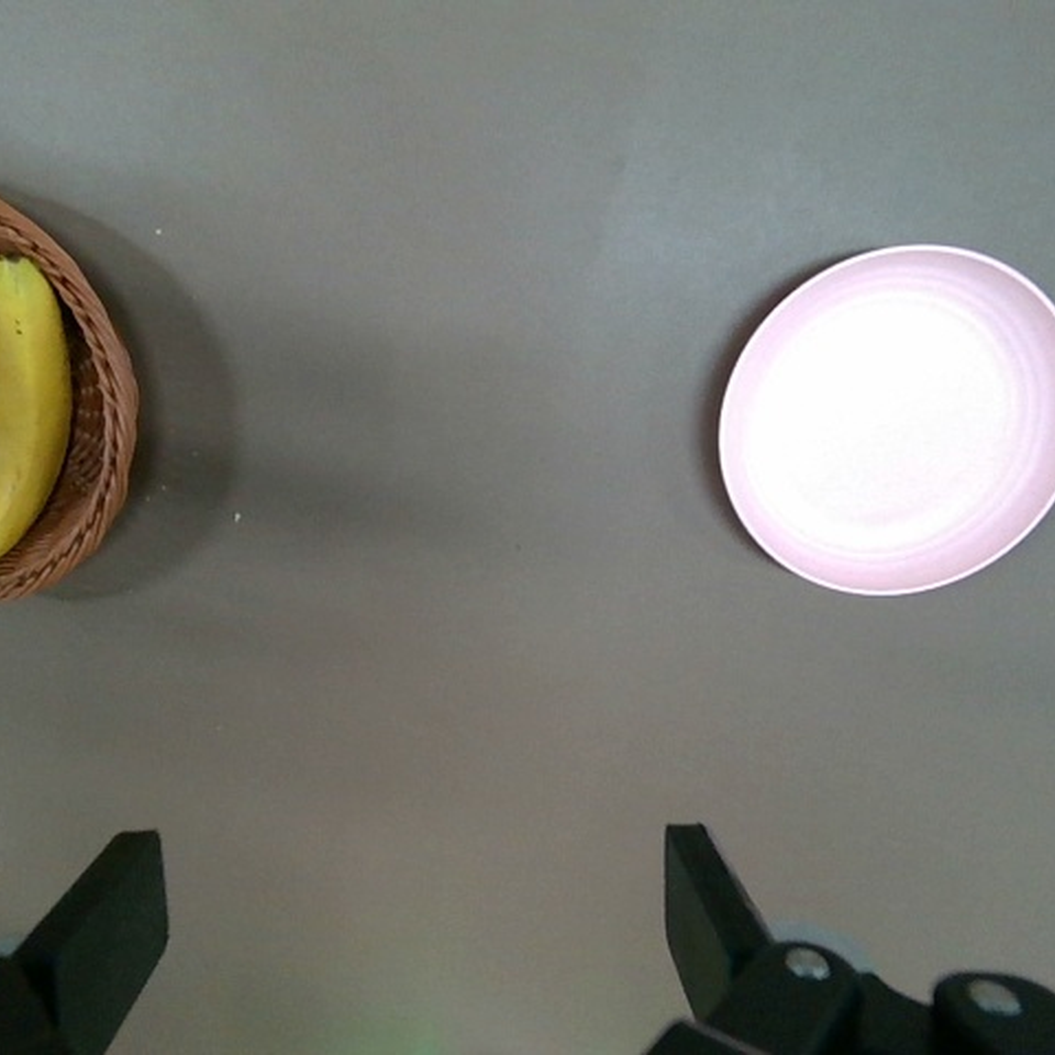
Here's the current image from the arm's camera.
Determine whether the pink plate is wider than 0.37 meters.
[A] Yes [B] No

[B]

